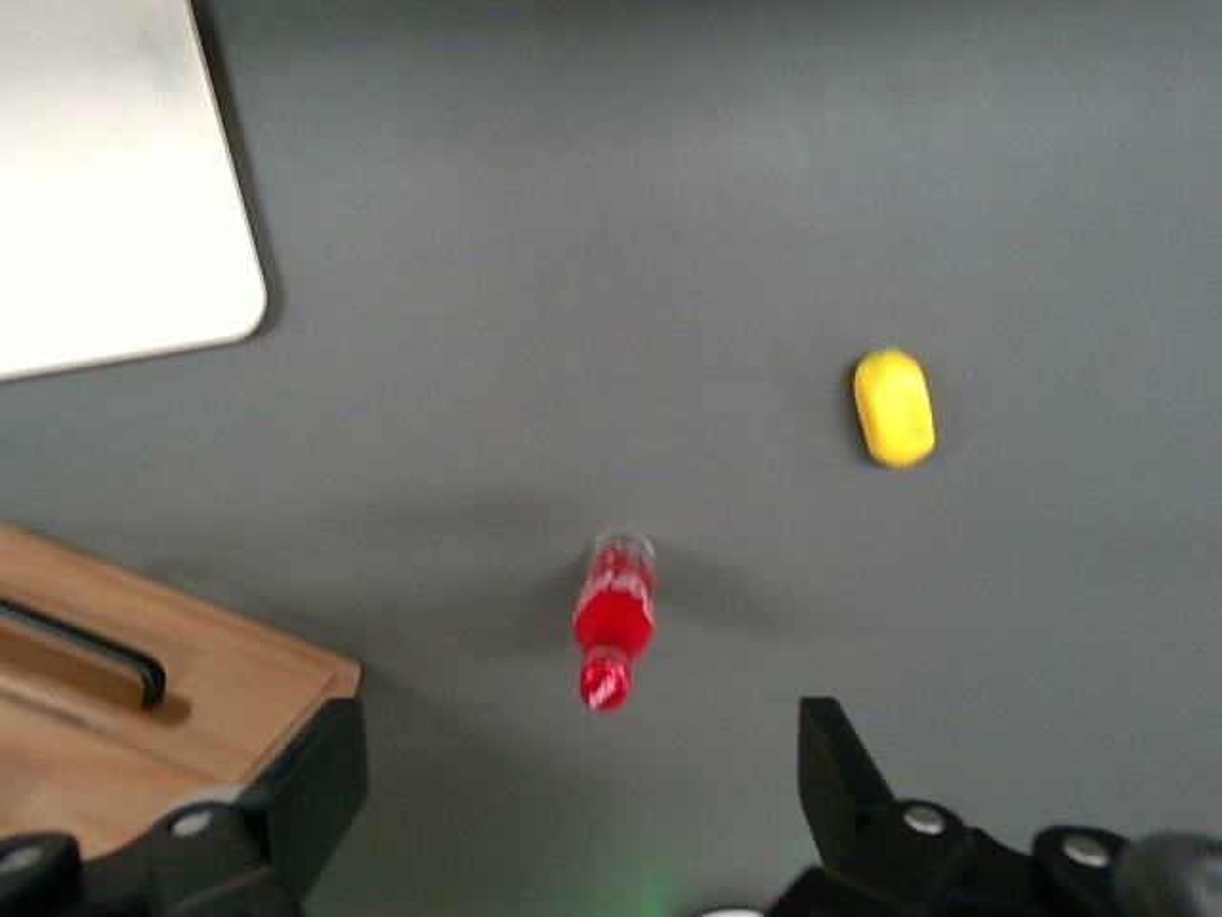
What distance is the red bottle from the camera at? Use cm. 46.1
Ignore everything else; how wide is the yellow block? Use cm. 4.6
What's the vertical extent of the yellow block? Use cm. 5.1
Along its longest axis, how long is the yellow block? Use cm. 8.1
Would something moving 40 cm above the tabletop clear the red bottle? yes
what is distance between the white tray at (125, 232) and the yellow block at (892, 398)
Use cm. 56.9
